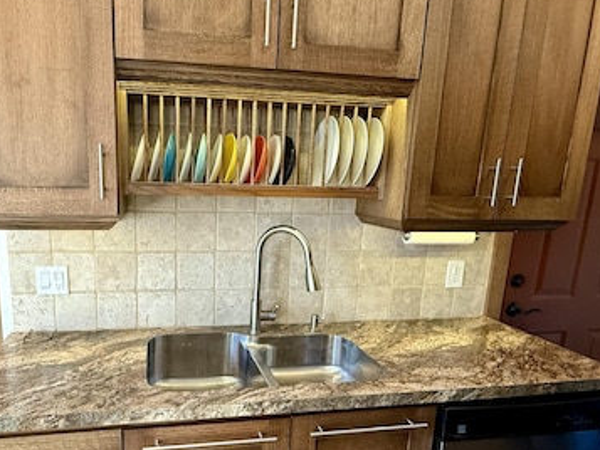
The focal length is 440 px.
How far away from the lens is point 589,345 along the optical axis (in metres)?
2.51

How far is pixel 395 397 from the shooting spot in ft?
4.29

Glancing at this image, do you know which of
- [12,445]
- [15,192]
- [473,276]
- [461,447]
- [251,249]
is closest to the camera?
[12,445]

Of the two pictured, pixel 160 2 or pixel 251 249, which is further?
pixel 251 249

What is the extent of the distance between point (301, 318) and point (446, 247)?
2.35 ft

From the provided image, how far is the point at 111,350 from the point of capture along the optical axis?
4.63 feet

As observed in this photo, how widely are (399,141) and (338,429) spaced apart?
94 cm

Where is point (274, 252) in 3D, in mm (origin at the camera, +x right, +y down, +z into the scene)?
(-116, 120, 1799)

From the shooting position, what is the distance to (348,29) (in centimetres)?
143

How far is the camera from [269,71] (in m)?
1.38

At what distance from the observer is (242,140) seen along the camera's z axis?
1483 mm

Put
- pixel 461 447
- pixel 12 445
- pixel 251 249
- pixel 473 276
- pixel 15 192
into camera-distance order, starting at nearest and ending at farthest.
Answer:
pixel 12 445, pixel 15 192, pixel 461 447, pixel 251 249, pixel 473 276

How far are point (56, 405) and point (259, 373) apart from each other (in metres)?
0.70

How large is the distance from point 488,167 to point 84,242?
1.43 meters

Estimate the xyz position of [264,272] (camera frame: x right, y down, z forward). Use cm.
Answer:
(-16, 20, 179)

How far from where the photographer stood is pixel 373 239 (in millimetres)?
1947

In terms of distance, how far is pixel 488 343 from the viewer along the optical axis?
1813mm

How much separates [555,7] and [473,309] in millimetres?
1197

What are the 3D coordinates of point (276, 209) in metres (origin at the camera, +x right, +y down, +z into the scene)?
(-0.11, -0.05, 1.78)

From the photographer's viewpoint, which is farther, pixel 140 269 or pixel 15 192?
pixel 140 269

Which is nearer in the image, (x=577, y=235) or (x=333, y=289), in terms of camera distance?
(x=333, y=289)

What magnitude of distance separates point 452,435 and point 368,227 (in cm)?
86

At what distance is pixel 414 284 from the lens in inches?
80.0
